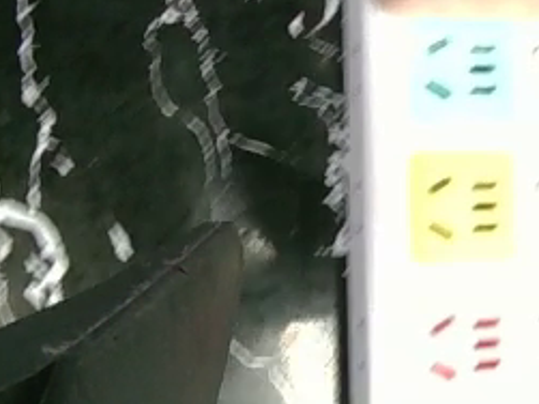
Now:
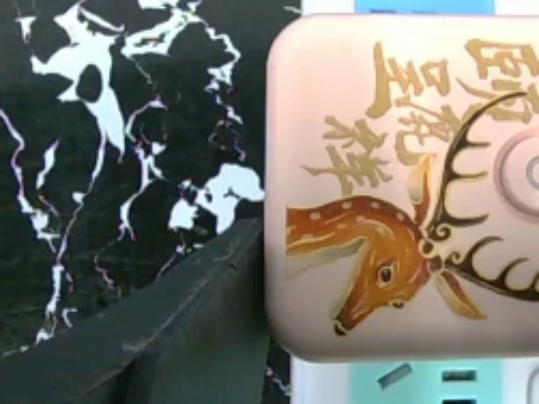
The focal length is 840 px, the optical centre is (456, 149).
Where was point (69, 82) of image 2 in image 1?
out of view
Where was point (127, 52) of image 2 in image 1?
out of view
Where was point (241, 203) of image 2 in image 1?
out of view
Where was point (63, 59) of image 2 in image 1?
out of view
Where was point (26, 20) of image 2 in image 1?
out of view
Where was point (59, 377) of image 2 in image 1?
on the gripper
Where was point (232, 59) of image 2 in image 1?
out of view
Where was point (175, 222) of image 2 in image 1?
out of view
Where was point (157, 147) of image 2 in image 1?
out of view
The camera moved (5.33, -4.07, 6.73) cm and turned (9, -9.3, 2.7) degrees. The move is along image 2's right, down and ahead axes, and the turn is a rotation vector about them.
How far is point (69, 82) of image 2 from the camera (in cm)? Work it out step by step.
Match in image 1: out of view, so can't triangulate
Estimated depth ≈ 21.4 cm
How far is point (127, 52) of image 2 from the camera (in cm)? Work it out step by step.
Match in image 1: out of view, so can't triangulate
Estimated depth ≈ 21.8 cm
